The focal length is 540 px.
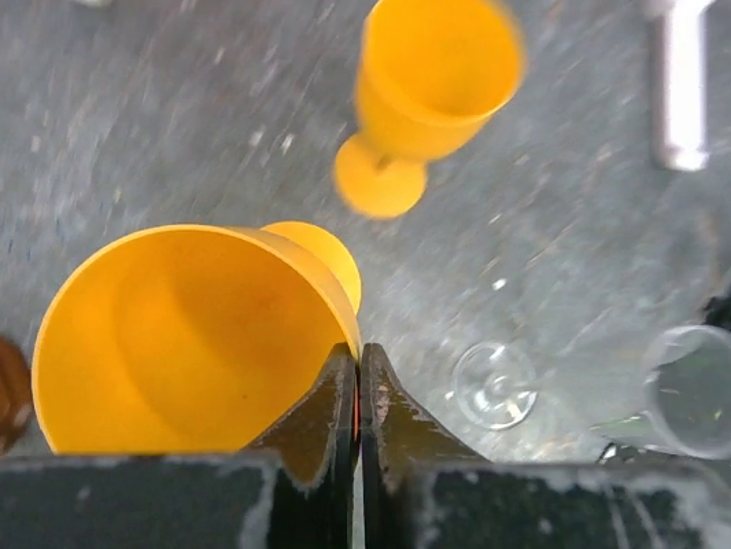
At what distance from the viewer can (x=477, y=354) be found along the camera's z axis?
41.9cm

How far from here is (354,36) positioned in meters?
0.452

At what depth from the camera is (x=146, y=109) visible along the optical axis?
1.342 feet

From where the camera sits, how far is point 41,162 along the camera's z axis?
38.8 centimetres

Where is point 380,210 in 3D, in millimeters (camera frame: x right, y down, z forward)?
(12, -50, 426)

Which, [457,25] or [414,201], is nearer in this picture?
[457,25]

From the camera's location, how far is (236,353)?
0.610ft

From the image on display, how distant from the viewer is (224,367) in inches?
7.25

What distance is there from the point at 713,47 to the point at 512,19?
21.1 cm

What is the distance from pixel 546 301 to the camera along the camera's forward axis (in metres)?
0.438

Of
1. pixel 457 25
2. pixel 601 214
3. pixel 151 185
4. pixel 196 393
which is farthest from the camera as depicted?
pixel 601 214

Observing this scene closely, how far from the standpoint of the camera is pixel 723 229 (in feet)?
1.577

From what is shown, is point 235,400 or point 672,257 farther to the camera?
point 672,257

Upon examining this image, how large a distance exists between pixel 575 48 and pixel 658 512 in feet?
1.766

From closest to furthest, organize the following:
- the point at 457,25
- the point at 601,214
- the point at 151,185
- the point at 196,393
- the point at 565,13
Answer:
the point at 196,393 → the point at 457,25 → the point at 151,185 → the point at 601,214 → the point at 565,13

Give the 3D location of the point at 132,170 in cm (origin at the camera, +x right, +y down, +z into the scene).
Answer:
(-17.4, -7.7, 39.9)

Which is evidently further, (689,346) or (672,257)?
(672,257)

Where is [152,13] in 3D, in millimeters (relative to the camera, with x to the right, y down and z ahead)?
(-170, -208, 424)

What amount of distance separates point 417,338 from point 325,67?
23.3 centimetres

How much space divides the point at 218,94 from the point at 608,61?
0.353 metres

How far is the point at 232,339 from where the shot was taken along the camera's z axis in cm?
18.6

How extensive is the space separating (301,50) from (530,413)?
346mm
